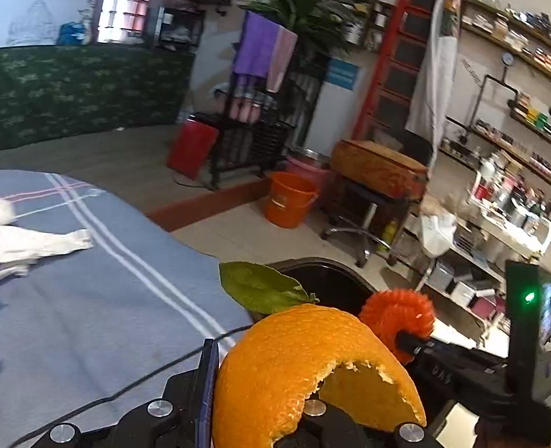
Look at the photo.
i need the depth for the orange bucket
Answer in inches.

71.2in

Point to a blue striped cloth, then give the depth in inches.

column 79, row 307, 8.3in

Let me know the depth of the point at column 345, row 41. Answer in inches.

76.6in

